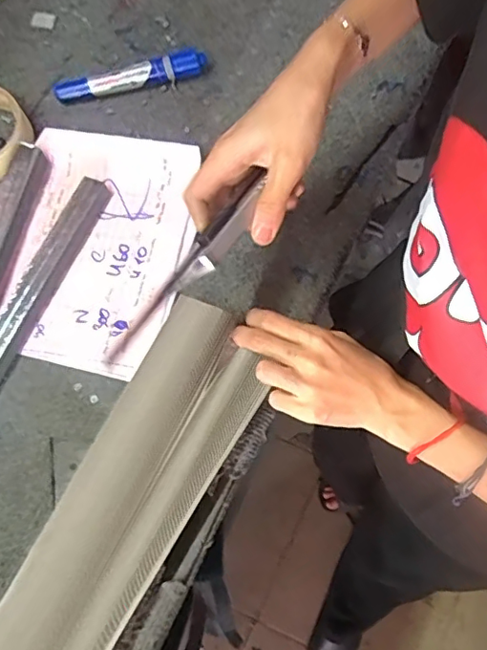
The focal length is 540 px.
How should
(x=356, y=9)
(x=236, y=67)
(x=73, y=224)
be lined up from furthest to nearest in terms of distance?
(x=236, y=67)
(x=73, y=224)
(x=356, y=9)

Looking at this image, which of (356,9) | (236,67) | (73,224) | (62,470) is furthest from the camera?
(236,67)

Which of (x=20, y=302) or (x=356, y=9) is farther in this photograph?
(x=20, y=302)

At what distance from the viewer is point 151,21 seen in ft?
1.917

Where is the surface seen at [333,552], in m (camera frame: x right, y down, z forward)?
(0.216, 0.547, 1.224)

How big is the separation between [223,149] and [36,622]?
338 mm

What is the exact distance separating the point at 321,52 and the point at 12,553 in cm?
40.5

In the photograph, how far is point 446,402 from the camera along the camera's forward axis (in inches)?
15.54

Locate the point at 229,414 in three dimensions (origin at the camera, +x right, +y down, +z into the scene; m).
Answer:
(-0.009, 0.069, 0.405)

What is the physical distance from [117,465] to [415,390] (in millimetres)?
225

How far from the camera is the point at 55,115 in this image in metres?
0.556

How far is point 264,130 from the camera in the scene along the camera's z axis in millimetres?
365

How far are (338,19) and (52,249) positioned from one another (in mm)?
276

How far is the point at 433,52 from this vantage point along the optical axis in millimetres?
517

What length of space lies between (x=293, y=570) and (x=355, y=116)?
3.417 ft

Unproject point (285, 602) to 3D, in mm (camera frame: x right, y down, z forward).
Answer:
(97, 649, 1191)

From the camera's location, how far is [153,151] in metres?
0.511

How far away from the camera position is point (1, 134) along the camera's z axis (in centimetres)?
55.2

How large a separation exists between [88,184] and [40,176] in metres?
0.047

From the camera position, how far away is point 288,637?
1.159 metres

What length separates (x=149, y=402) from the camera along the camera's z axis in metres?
0.412

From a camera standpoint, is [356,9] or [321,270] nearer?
[356,9]

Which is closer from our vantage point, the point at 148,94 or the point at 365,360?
the point at 365,360
